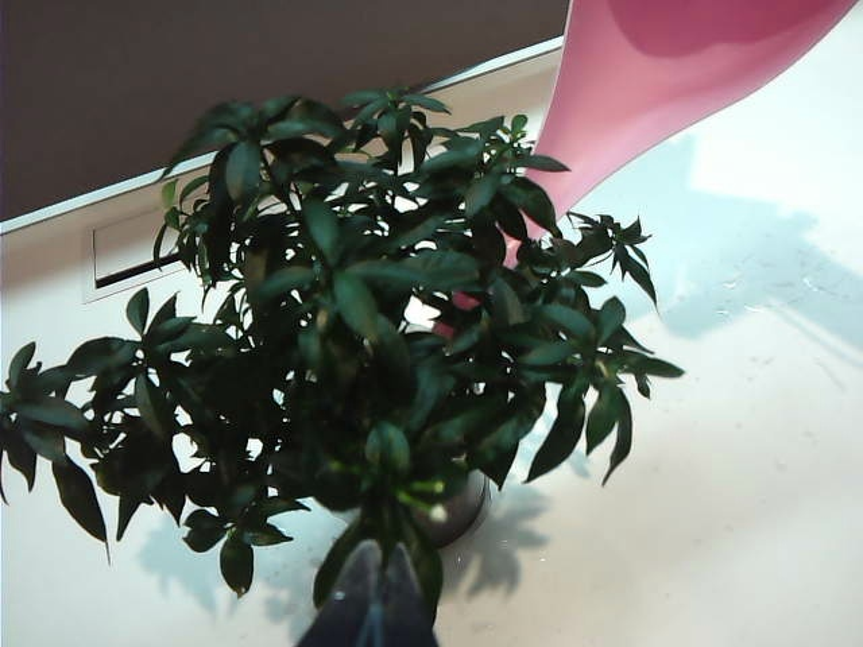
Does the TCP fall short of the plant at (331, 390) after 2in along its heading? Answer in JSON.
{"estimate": true}
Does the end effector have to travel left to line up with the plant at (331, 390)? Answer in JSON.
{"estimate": true}
